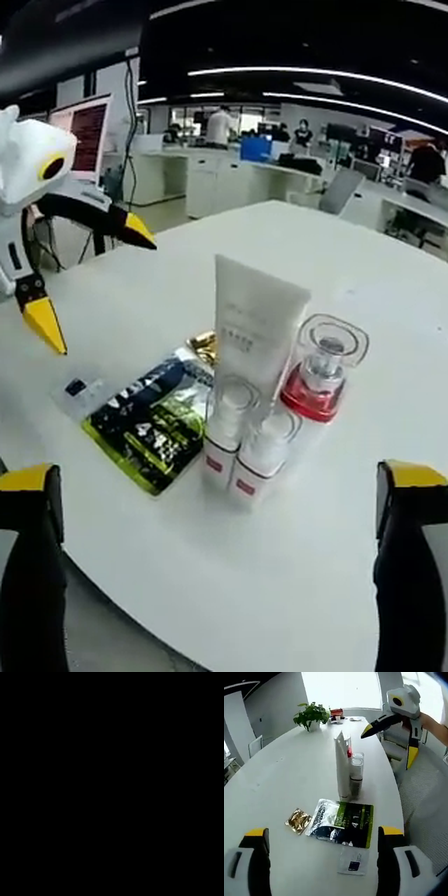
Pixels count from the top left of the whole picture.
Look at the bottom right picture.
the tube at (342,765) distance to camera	18 cm.
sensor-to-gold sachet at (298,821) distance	24 cm.
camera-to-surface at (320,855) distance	18 cm.
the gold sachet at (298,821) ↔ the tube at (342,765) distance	19 cm.
